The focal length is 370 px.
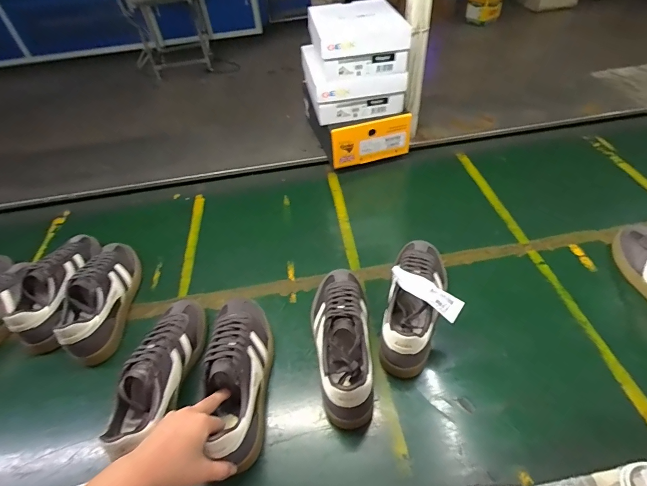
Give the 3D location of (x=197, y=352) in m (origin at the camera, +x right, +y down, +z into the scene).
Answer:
(-0.209, 0.181, 0.607)

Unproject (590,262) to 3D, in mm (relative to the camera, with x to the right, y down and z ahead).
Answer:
(499, 35, 683)

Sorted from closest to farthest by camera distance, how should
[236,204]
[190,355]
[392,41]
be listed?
[190,355] → [392,41] → [236,204]

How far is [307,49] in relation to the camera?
93.2cm

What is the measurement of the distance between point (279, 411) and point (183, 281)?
13.36 inches

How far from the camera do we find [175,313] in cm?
63.1

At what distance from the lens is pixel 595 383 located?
53.1 cm

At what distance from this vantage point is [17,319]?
608 mm

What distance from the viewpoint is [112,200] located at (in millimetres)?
972

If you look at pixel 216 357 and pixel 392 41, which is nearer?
pixel 216 357

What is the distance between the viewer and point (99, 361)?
63.1cm

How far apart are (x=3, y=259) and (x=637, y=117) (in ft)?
5.290

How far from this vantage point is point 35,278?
0.661m

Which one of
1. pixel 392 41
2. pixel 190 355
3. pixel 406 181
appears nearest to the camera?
pixel 190 355

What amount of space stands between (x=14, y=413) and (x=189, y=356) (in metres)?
0.308

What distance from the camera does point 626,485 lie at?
37.9 cm

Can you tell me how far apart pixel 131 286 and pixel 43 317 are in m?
0.146

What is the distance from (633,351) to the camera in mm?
631

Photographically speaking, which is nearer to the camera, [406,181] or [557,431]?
[557,431]

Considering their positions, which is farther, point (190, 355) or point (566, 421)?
point (190, 355)

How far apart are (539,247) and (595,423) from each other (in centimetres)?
33.6

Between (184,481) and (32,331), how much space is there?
1.399 ft

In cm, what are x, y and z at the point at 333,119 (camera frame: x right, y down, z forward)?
(2.3, -29.0, 86.5)
